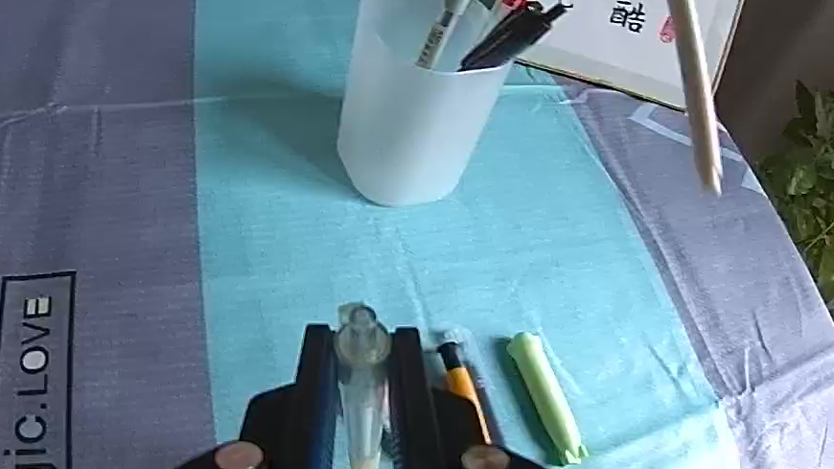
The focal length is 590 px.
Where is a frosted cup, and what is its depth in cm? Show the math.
Position in the image: (411, 127)
Edge pixels: (347, 85), (491, 108)
Apparent span = √((491 − 347)² + (108 − 85)²) = 146 px
Physical span ≈ 6.9 cm
Depth = focal length × physical span / apparent span = 590 × 6.9 / 146 = 27.9 cm
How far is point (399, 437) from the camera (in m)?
0.089
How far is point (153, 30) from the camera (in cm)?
37.2
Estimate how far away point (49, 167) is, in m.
0.287
